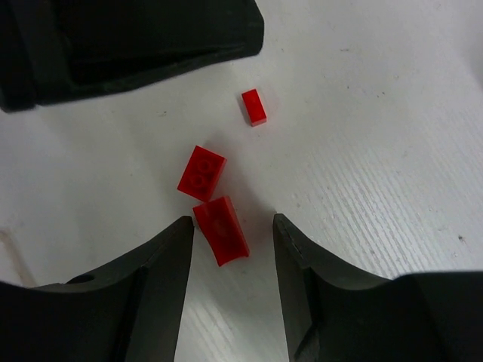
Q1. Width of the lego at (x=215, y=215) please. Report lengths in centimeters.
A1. Looks like 1.7 cm.

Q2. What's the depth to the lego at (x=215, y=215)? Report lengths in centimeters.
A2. The camera is 14.3 cm from the lego at (x=215, y=215).

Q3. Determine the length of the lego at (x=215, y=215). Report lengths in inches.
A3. close to 1.2 in

